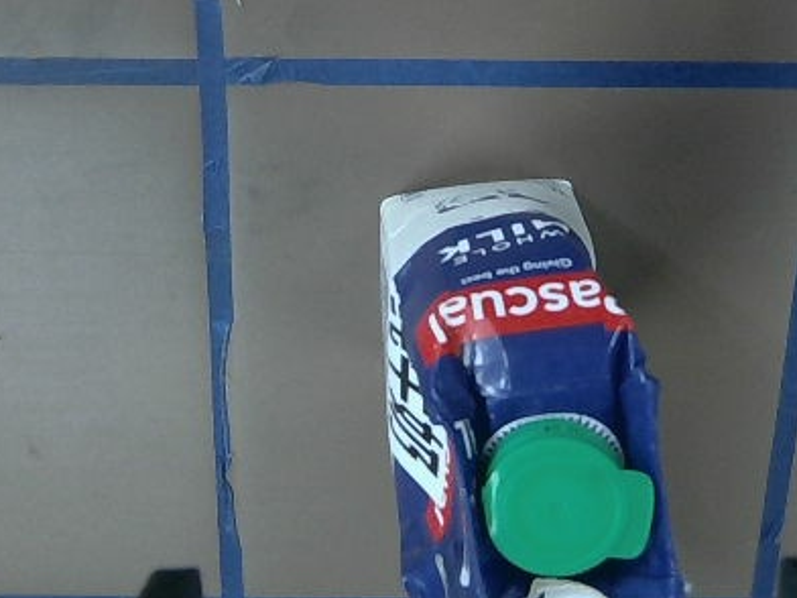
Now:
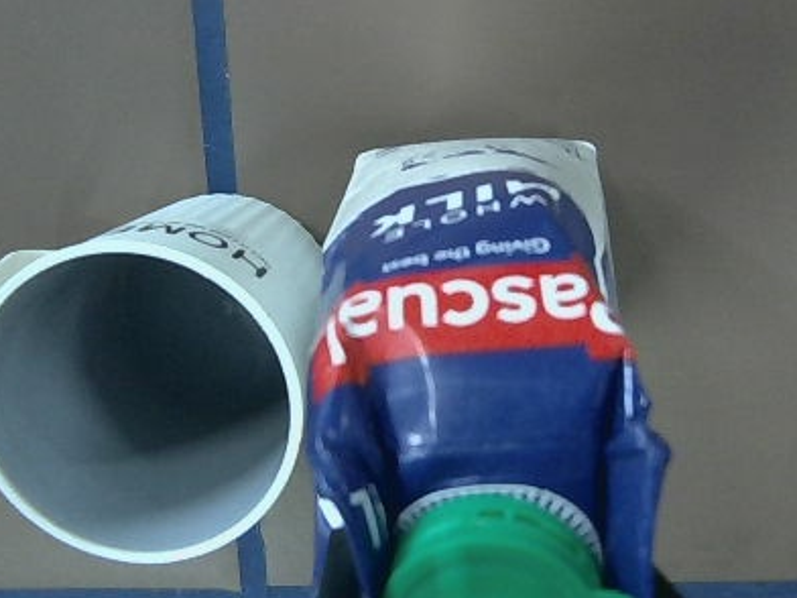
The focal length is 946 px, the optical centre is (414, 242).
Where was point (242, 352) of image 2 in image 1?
out of view
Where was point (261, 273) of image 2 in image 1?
out of view
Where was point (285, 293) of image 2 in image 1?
out of view
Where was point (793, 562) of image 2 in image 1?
[64, 38]
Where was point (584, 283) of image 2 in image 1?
moved
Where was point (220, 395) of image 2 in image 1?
out of view
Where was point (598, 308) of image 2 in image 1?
moved
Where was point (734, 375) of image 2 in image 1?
out of view
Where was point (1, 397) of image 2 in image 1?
out of view
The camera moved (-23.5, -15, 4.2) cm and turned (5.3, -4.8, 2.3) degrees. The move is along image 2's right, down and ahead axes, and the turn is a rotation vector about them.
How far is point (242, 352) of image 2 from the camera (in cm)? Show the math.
Match in image 1: out of view, so can't triangulate
Estimated depth ≈ 32.5 cm
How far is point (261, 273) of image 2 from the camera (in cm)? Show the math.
Match in image 1: out of view, so can't triangulate
Estimated depth ≈ 24.0 cm
